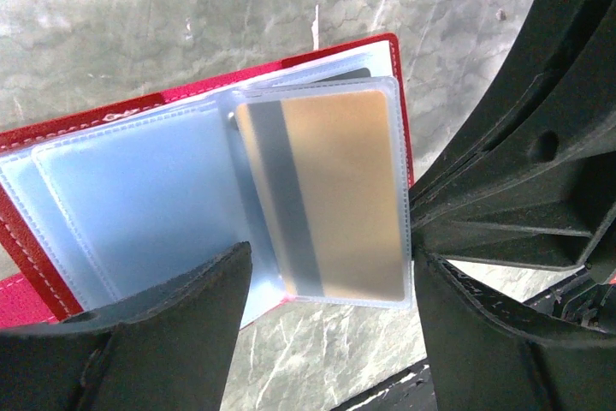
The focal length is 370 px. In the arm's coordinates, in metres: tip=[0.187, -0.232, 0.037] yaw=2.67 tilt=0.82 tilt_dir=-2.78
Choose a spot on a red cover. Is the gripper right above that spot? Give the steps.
Red cover: pixel (3, 218)
Going straight down, the gripper lands at: (331, 251)
Offset right in the picture ≈ -0.098 m
Offset up in the picture ≈ 0.024 m
Picture right, in the arm's axes = (cos(yaw), sin(yaw)) = (cos(2.67), sin(2.67)) = (-0.891, 0.454)
Picture up, in the arm's axes = (-sin(yaw), cos(yaw)) = (-0.454, -0.891)
Move = offset right × picture right + offset up × picture up = -0.098 × (-0.891, 0.454) + 0.024 × (-0.454, -0.891) = (0.076, -0.066) m
Target = tip + move = (0.187, -0.232) + (0.076, -0.066) = (0.263, -0.298) m
Distance to move = √(0.076² + (-0.066)²) = 0.101 m
Lined up (within 0.02 m)? 0.101 ≥ 0.02, so no
